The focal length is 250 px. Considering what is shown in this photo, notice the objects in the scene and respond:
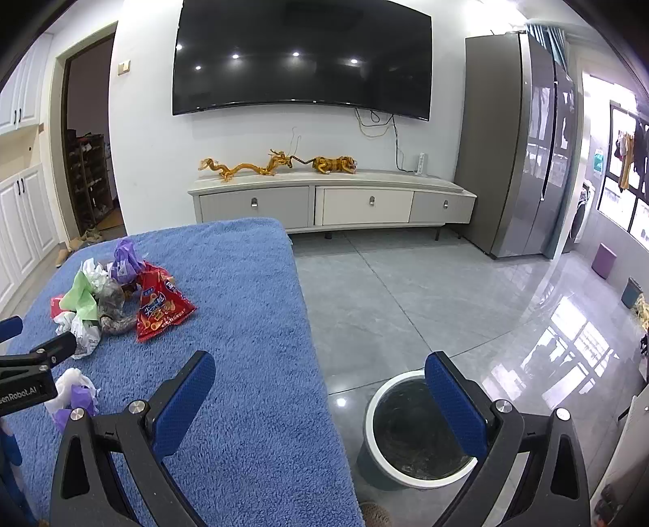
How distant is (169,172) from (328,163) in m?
0.958

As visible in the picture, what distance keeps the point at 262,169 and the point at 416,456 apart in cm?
141.5

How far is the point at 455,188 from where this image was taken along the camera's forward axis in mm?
1465

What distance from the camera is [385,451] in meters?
0.485

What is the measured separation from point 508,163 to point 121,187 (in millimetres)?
2517

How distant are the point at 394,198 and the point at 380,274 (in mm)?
488

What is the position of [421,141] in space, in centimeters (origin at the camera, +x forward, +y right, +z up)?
(147.4, 72.5, 100.4)

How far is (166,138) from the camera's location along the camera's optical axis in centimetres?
106.8

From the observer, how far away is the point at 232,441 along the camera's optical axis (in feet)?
0.547

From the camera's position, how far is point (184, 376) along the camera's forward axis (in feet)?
0.272

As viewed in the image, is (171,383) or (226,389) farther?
(226,389)

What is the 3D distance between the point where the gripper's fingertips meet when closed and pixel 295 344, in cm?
13.6

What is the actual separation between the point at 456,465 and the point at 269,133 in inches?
63.88

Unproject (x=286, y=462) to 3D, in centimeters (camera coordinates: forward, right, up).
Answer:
(15.7, -2.6, -14.2)

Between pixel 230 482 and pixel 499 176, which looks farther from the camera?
pixel 499 176

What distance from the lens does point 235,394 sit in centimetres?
20.5

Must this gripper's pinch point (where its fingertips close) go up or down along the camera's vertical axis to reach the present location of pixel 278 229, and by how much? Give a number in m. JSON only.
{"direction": "up", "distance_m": 0.142}

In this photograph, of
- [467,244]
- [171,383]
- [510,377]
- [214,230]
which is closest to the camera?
[171,383]

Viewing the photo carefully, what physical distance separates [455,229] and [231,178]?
170.5 centimetres

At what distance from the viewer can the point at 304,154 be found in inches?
53.77

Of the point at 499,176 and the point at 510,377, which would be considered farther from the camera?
the point at 499,176

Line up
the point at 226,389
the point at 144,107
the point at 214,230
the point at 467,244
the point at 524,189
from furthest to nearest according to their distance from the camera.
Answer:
the point at 467,244 > the point at 524,189 > the point at 144,107 > the point at 214,230 > the point at 226,389

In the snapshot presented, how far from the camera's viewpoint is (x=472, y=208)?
5.107 ft

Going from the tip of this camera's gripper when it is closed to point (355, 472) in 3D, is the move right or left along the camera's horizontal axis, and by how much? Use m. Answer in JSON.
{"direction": "right", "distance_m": 0.087}

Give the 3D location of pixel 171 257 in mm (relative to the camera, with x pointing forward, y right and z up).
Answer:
(396, -270, 44)

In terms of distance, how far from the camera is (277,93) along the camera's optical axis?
1.057 m

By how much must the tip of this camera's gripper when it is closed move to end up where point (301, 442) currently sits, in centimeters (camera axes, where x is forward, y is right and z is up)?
(4.4, -1.7, -9.5)
